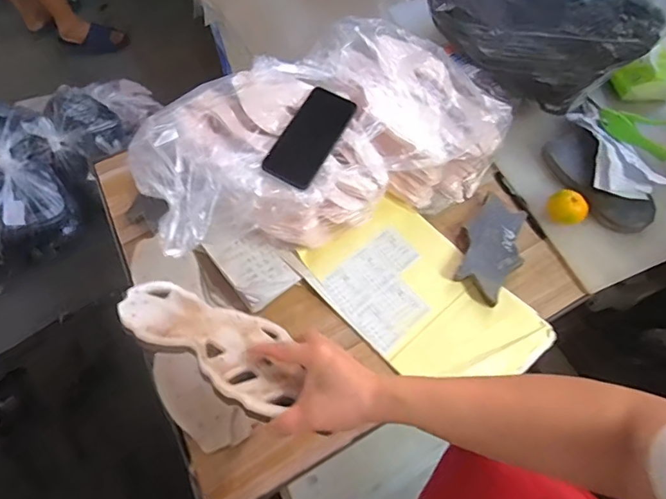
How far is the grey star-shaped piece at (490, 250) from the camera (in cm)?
73.7
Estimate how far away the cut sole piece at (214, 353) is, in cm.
52.1
